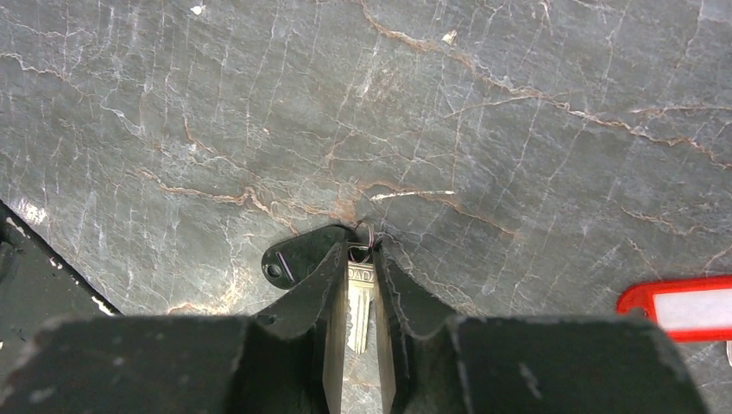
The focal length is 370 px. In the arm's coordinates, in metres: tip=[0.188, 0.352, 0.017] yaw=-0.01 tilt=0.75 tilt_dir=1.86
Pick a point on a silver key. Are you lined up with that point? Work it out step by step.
Silver key: at (362, 275)
Going straight down, the gripper lands at: (365, 244)
Offset right in the picture ≈ -0.001 m
Offset up in the picture ≈ -0.014 m
Picture right, in the arm's axes = (cos(yaw), sin(yaw)) = (cos(-0.01), sin(-0.01)) = (1.000, -0.010)
Picture up, in the arm's axes = (-sin(yaw), cos(yaw)) = (0.010, 1.000)
Move = offset right × picture right + offset up × picture up = -0.001 × (1.000, -0.010) + (-0.014) × (0.010, 1.000) = (-0.001, -0.014) m
Target = tip + move = (0.188, 0.352) + (-0.001, -0.014) = (0.187, 0.338) m
Distance to move = √((-0.001)² + (-0.014)²) = 0.014 m
Lined up (within 0.02 m)? 0.014 < 0.02, so yes
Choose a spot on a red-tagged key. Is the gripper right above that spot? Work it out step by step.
Red-tagged key: at (687, 305)
Going straight down, the gripper lands at: (365, 244)
Offset right in the picture ≈ 0.116 m
Offset up in the picture ≈ -0.012 m
Picture right, in the arm's axes = (cos(yaw), sin(yaw)) = (cos(-0.01), sin(-0.01)) = (1.000, -0.010)
Picture up, in the arm's axes = (-sin(yaw), cos(yaw)) = (0.010, 1.000)
Move = offset right × picture right + offset up × picture up = 0.116 × (1.000, -0.010) + (-0.012) × (0.010, 1.000) = (0.116, -0.013) m
Target = tip + move = (0.188, 0.352) + (0.116, -0.013) = (0.304, 0.339) m
Distance to move = √(0.116² + (-0.013)²) = 0.117 m
Lined up (within 0.02 m)? 0.117 ≥ 0.02, so no
